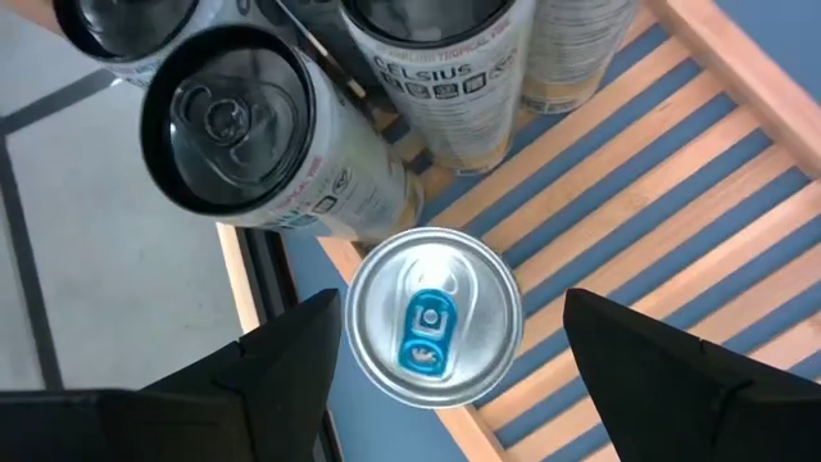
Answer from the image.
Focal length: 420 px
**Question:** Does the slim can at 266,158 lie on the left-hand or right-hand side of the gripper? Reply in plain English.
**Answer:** The answer is left.

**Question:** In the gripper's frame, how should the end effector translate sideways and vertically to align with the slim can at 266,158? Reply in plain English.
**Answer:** You'd move 0.053 metres to the left and 0.035 metres up.

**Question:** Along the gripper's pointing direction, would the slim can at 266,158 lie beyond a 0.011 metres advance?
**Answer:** Yes.

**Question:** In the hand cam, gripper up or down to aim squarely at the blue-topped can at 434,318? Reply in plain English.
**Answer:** I'd say down.

